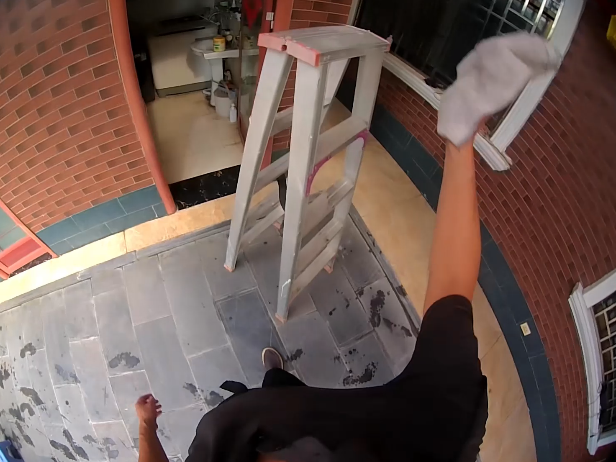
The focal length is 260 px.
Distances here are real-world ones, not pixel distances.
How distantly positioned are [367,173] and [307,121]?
170.1 cm

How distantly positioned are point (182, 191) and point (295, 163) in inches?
57.29

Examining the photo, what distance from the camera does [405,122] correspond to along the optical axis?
2118 mm

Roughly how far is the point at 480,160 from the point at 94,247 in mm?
2945

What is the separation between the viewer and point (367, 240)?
188.3cm

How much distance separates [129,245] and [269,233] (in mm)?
1017

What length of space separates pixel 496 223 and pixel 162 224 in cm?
253.9

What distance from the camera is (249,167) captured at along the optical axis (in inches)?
30.79

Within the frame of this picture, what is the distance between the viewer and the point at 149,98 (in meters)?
2.26

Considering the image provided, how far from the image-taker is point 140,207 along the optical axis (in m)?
1.49

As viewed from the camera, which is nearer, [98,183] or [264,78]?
[264,78]

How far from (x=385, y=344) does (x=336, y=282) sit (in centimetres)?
54.5

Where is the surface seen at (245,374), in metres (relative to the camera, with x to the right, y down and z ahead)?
(-0.347, 0.836, 1.294)

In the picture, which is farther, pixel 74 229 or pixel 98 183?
pixel 74 229

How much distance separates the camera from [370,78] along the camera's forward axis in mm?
654

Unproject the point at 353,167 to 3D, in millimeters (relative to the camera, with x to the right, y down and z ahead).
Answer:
(182, -247, 978)

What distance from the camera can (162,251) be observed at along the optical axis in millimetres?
1567

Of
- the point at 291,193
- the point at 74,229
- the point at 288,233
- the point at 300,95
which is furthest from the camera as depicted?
the point at 74,229

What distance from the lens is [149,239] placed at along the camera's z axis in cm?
154.7

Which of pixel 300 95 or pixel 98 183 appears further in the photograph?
pixel 98 183

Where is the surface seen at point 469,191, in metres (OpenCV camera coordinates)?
(0.241, -0.057, 0.322)

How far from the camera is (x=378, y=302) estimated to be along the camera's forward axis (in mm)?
1695

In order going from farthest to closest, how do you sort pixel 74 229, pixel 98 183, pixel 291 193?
1. pixel 74 229
2. pixel 98 183
3. pixel 291 193
